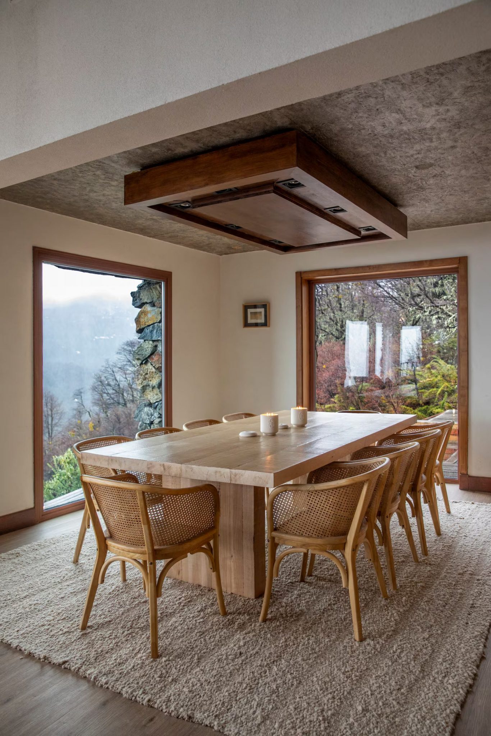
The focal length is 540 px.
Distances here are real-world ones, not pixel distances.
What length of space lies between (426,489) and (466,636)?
1250mm

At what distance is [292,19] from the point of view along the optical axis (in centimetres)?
154

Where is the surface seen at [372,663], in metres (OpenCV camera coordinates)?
(0.50, 1.15, 2.12)

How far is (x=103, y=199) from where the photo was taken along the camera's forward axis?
13.3ft

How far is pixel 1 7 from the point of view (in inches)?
86.8

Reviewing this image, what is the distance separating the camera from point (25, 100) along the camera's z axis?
215 centimetres

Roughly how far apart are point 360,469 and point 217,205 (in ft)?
5.63

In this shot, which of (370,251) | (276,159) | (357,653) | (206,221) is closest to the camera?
(357,653)

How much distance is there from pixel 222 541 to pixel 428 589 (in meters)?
1.09

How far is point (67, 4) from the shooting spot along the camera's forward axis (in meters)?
2.00

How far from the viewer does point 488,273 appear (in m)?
4.89

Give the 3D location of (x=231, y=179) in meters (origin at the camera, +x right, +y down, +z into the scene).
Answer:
(-0.08, -1.01, 2.91)

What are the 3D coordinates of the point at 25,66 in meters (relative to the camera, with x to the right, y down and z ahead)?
(-0.87, -1.19, 2.14)

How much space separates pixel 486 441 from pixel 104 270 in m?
3.77

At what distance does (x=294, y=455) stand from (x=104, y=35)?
74.2 inches

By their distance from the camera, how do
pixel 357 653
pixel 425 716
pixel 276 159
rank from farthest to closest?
pixel 276 159, pixel 357 653, pixel 425 716

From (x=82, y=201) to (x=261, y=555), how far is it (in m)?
2.87

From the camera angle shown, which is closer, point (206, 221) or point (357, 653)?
point (357, 653)

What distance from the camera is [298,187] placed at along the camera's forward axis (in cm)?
300

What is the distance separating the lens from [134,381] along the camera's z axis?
17.3ft

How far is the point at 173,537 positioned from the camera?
237 centimetres

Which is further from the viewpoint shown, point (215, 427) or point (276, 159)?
point (215, 427)

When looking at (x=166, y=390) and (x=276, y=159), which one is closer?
(x=276, y=159)
